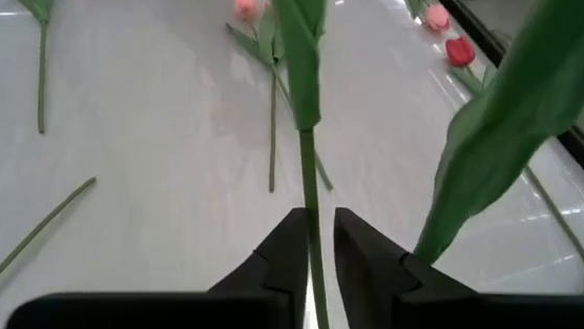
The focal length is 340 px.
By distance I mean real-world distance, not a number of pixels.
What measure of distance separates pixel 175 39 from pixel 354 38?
25.6 centimetres

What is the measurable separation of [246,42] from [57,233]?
12.28 inches

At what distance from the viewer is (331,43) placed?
49.1 cm

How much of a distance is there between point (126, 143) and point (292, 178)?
0.168 m

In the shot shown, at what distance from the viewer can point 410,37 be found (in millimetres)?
535

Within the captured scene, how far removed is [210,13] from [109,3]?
13.7 cm

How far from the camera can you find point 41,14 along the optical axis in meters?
0.419

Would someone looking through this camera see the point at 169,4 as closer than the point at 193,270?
No

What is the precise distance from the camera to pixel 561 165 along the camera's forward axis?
0.414 metres

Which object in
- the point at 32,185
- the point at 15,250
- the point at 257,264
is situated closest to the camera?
the point at 257,264

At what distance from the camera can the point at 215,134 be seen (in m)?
0.358

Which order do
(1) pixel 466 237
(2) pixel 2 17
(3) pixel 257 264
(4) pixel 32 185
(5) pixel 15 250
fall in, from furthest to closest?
(2) pixel 2 17 > (1) pixel 466 237 > (4) pixel 32 185 > (5) pixel 15 250 > (3) pixel 257 264

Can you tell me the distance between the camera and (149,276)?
0.859 feet

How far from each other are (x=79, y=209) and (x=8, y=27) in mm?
286

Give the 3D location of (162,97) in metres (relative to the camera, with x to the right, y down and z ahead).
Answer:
(-0.145, -0.075, 0.377)

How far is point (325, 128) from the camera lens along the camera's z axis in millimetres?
388

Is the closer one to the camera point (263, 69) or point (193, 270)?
point (193, 270)

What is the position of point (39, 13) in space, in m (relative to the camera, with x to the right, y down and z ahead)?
(-0.317, -0.190, 0.419)

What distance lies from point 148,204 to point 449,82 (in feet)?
1.388

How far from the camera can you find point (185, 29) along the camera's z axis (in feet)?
1.494

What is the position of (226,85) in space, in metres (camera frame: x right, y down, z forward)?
(-0.078, -0.094, 0.405)

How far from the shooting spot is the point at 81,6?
45.1 cm

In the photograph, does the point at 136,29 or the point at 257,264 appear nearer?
the point at 257,264
